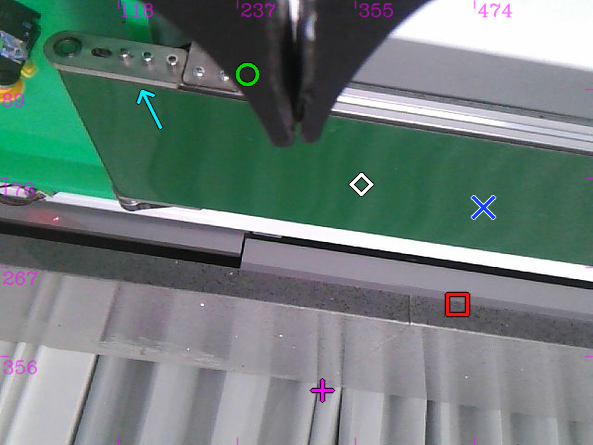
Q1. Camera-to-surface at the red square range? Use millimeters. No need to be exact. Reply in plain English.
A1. That's 582 millimeters.

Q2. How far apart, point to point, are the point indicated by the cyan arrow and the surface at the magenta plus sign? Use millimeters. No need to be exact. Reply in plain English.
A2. Approximately 974 millimeters.

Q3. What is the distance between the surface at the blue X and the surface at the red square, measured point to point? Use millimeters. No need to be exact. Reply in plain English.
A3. It's about 257 millimeters.

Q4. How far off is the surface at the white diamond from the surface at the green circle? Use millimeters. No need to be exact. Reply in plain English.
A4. approx 274 millimeters

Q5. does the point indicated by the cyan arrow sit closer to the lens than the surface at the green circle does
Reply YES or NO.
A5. NO

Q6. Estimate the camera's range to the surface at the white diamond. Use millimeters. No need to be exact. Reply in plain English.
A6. It's roughly 348 millimeters from the lens.

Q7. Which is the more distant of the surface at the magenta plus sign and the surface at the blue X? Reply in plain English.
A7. The surface at the magenta plus sign is further away.

